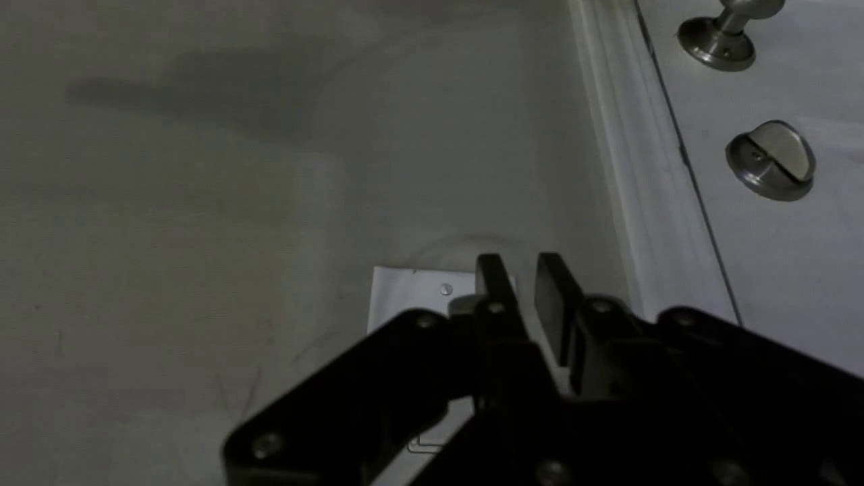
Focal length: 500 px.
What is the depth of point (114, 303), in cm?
25.1
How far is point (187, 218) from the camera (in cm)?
28.3
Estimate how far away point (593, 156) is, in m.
0.353
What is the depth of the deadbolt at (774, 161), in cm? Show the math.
Actual size ~ 6.0 cm
Edge pixels: (746, 133), (806, 193)
Size in the image = sqrt((806 - 746)**2 + (193 - 133)**2) = 85 px
Distance = focal length * actual size / size in the image = 500 * 6.0 / 85 = 35.3 cm
